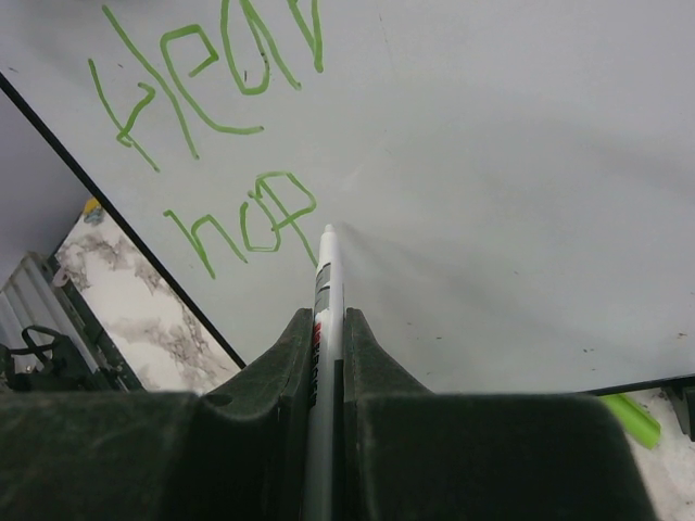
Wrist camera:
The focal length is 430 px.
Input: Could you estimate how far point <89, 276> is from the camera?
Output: about 53.3 centimeters
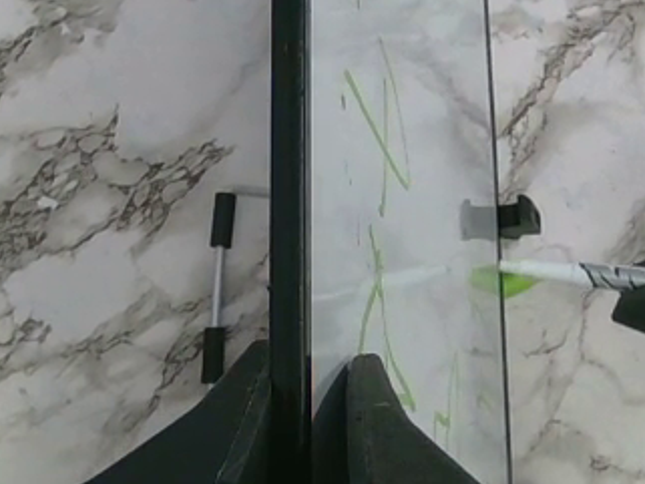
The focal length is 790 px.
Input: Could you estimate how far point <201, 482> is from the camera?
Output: about 8.5 centimeters
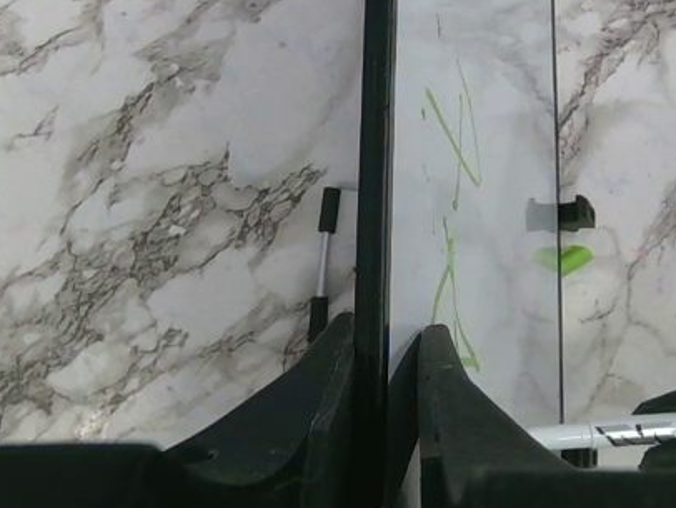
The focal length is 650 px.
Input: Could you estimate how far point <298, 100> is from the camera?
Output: about 39.6 centimeters
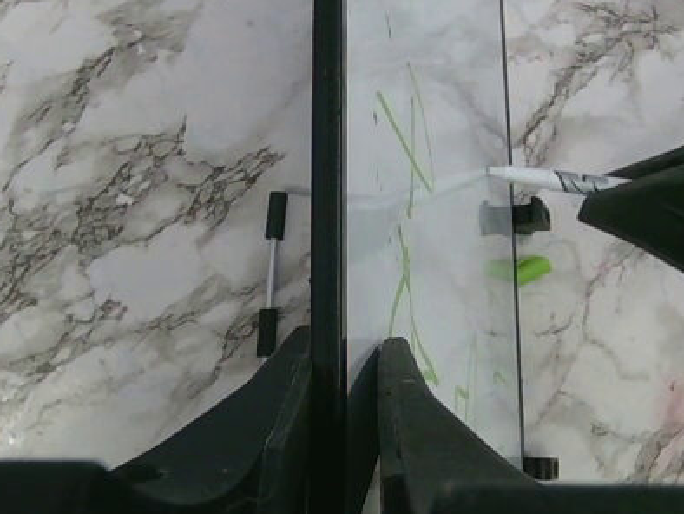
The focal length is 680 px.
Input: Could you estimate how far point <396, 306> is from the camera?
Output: about 16.0 centimeters
